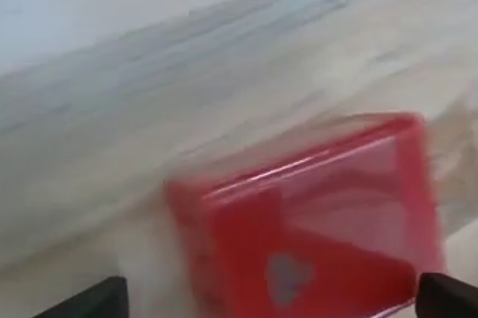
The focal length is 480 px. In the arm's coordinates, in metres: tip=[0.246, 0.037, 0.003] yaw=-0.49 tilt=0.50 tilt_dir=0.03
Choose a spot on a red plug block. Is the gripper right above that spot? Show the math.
Red plug block: pixel (304, 215)
Where the gripper would land: (282, 295)
Gap right in the image ≈ 0.004 m
Gap up in the image ≈ 0.019 m
Image right, in the arm's axes = (cos(yaw), sin(yaw)) = (cos(-0.49), sin(-0.49)) = (0.882, -0.471)
Image up, in the arm's axes = (-sin(yaw), cos(yaw)) = (0.471, 0.882)
Move = gap right * image right + gap up * image up = 0.004 * (0.882, -0.471) + 0.019 * (0.471, 0.882) = (0.012, 0.015) m
Goal = tip + move = (0.246, 0.037) + (0.012, 0.015) = (0.258, 0.052) m
Length of the move = sqrt(0.012^2 + 0.015^2) = 0.019 m
Lined up (within 0.02 m)? 0.019 < 0.02, so yes
